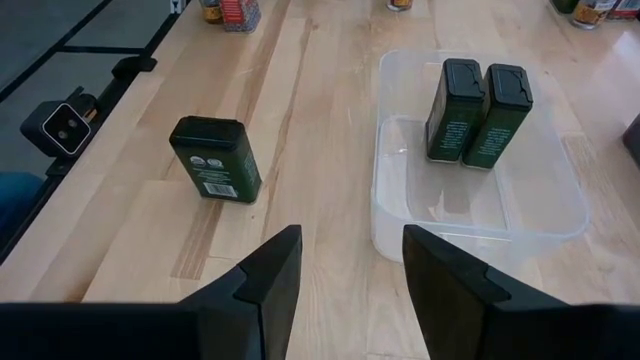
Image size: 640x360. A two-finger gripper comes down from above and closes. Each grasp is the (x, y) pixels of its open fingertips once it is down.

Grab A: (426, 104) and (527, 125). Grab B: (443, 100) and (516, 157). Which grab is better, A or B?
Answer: A

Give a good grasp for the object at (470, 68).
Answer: [[427, 97], [525, 130]]

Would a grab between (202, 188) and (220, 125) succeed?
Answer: Yes

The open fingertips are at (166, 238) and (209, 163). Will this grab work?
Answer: No

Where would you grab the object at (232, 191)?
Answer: [[168, 166], [265, 156]]

